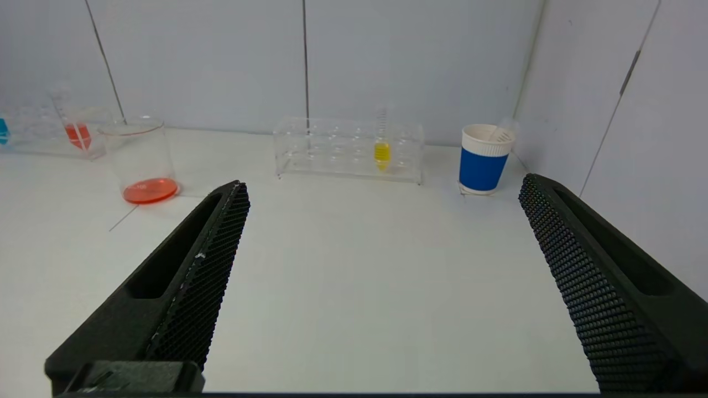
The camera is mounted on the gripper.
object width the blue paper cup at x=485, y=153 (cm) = 6.3
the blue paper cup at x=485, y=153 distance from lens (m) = 0.512
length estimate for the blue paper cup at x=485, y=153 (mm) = 109
